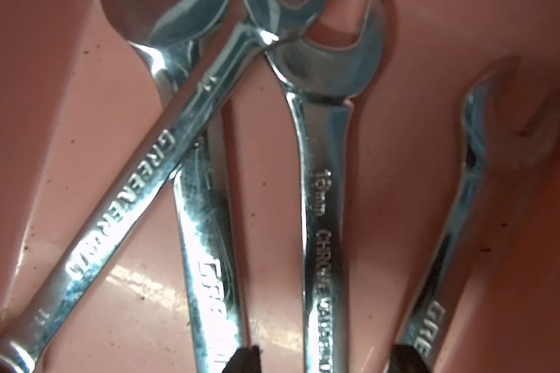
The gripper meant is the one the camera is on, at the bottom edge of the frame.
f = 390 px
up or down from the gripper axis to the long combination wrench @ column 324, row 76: up
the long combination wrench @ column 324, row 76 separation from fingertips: 7.0 cm
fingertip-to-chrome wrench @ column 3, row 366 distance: 9.7 cm
